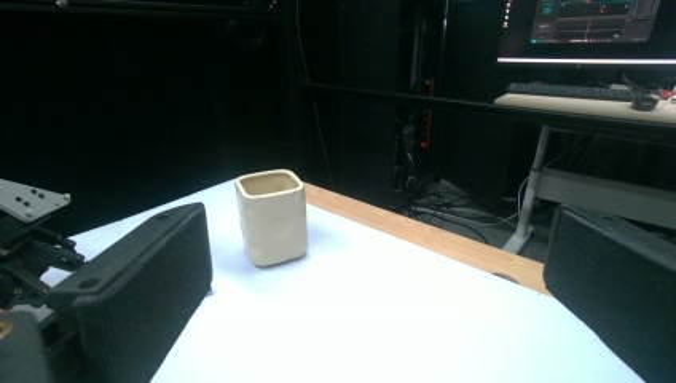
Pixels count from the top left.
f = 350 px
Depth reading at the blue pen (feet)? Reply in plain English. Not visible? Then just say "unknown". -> unknown
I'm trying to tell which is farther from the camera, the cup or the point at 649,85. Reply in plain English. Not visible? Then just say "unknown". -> The point at 649,85 lies farther out.
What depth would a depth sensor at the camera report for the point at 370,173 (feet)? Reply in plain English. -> Depth: 6.0 ft.
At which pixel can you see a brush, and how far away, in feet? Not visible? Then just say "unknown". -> unknown
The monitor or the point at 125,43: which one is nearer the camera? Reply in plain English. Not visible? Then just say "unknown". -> That's the point at 125,43.
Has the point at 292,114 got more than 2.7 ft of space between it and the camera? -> Yes
